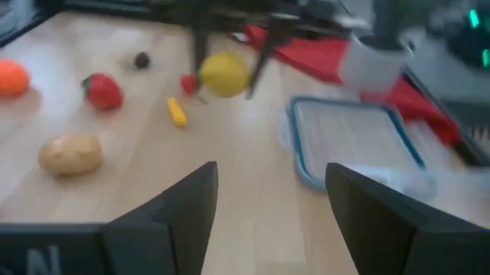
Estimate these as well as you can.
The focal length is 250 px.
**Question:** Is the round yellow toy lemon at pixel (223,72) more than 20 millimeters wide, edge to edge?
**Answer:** Yes

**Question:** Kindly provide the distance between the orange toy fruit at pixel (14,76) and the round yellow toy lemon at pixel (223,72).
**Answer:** 299 millimeters

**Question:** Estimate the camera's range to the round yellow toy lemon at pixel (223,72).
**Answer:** 221 millimeters

